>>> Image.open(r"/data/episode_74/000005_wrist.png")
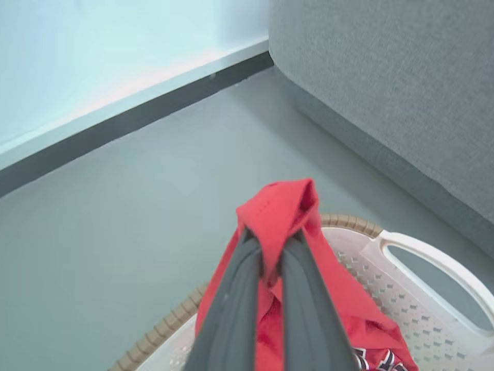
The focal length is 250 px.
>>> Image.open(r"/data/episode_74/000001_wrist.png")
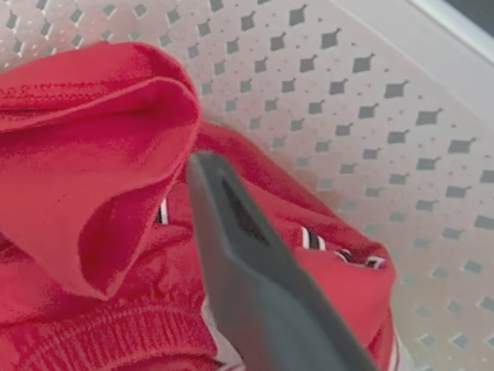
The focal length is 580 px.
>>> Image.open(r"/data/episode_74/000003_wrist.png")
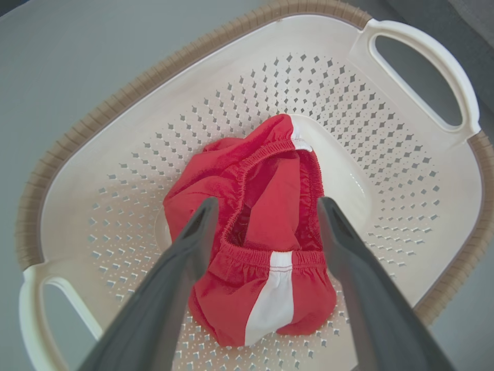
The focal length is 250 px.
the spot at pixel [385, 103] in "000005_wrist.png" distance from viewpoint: 27.1 cm.
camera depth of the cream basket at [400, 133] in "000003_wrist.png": 22.4 cm.
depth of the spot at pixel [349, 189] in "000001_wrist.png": 24.8 cm.
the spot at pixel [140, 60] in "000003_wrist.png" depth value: 35.5 cm.
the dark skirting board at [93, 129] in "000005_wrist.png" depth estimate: 40.3 cm.
